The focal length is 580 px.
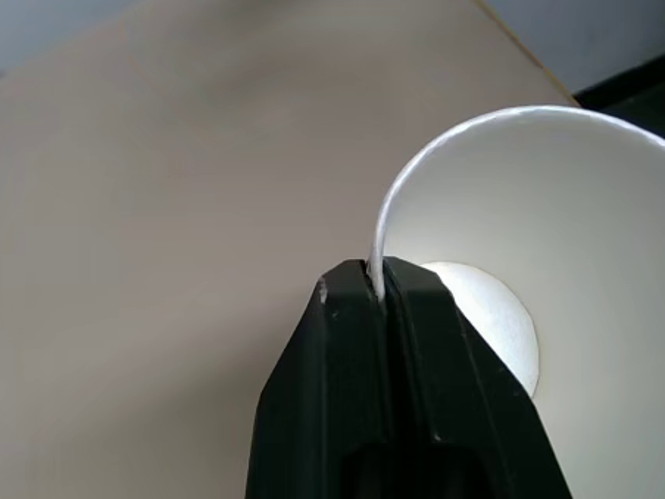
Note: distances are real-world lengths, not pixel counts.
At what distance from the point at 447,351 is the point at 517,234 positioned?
73mm

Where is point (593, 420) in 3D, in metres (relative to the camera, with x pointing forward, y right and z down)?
(0.128, 0.056, 0.037)

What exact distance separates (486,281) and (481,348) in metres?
0.084

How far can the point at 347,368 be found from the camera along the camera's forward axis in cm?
6.5

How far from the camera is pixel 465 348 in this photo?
2.72 inches

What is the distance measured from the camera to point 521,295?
0.148 meters

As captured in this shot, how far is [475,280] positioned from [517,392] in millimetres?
87

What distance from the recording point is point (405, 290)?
0.077 m

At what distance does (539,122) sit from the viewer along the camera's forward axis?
0.314ft

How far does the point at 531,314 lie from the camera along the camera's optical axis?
14.7cm

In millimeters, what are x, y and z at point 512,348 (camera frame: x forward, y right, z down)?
(150, 46, 25)

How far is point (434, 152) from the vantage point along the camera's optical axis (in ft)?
0.315

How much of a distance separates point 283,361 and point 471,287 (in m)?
0.090

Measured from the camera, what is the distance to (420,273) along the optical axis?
85 mm

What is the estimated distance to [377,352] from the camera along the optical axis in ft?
0.223

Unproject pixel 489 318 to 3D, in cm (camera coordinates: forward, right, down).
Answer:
(15.0, 4.0, 1.8)
